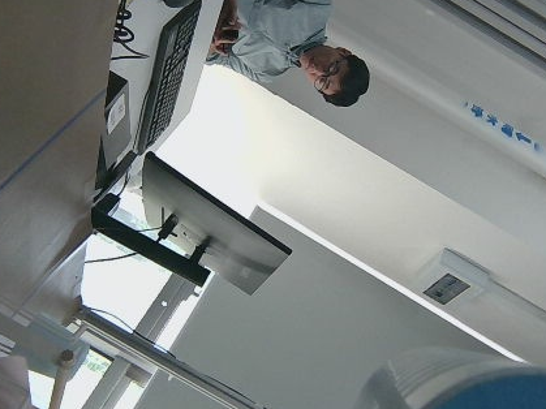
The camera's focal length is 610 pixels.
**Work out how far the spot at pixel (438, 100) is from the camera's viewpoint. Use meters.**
Depth: 2.516 m.

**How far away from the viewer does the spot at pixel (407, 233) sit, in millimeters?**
It's about 2731 mm away.

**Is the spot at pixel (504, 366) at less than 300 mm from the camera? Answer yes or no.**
yes

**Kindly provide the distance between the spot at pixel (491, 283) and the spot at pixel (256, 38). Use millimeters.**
1538 mm

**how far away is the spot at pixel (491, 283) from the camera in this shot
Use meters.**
Somewhere near 2.711 m.

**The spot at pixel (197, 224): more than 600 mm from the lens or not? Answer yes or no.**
yes

